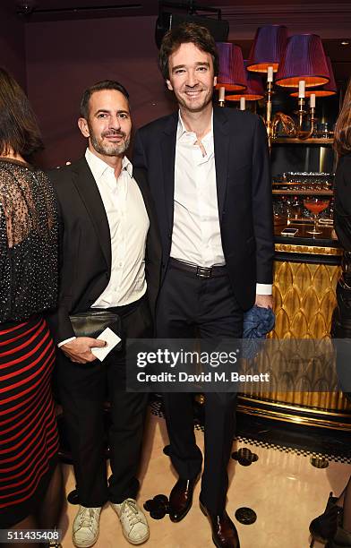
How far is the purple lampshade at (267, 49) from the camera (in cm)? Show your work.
Edge pixels: (274, 24), (261, 73)
Physical size: about 37.1 cm
Apparent size = sqrt((274 - 261)^2 + (73 - 24)^2) = 51 px
Focal length: about 470 px
Depth = focal length * physical size / apparent size = 470 * 37.1 / 51 = 341.9 cm
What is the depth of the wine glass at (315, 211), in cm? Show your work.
Edge pixels: (315, 199), (315, 235)
Physical size: about 21.0 cm
Apparent size = 235 - 199 = 36 px
Depth = focal length * physical size / apparent size = 470 * 21.0 / 36 = 274.2 cm
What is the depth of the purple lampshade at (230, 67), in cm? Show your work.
Edge pixels: (231, 42), (230, 92)
Physical size: about 38.1 cm
Apparent size = sqrt((231 - 230)^2 + (92 - 42)^2) = 50 px
Depth = focal length * physical size / apparent size = 470 * 38.1 / 50 = 358.1 cm
